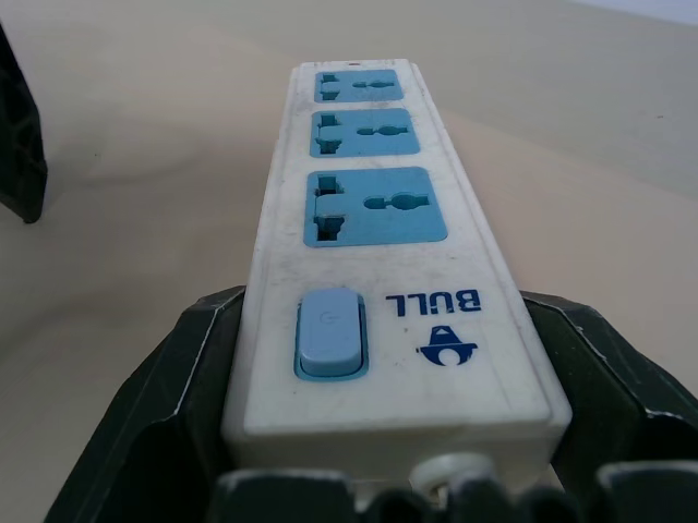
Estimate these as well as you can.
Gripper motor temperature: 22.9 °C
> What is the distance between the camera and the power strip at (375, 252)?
89 millimeters.
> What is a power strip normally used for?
It is used to supply electricity to several plugged-in devices from one outlet.
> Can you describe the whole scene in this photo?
A white power strip with three blue sockets, a blue switch and a dark blue BULL logo sits between the dark jaws of a gripper. The surface around it is plain and pale beige. Part of another black object shows at the left edge.
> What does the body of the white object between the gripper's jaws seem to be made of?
It seems to be made of hard plastic.
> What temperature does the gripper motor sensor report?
The gripper motor sensor reports 22.9 °C.
